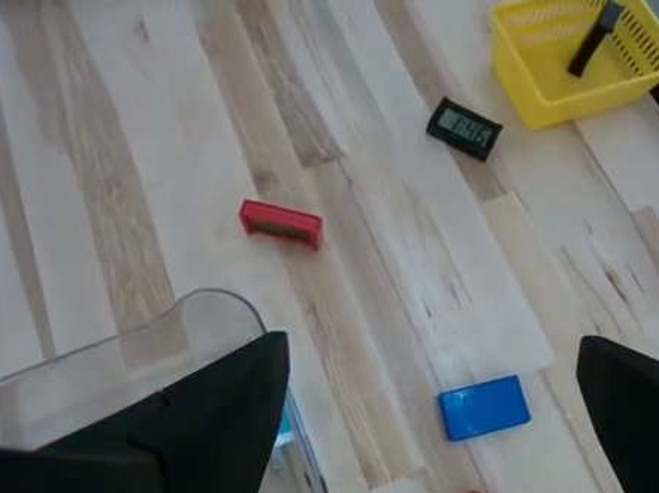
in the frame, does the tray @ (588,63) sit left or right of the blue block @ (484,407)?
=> Right.
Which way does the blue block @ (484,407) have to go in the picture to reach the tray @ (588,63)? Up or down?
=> Up.
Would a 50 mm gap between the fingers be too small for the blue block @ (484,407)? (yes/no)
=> No.
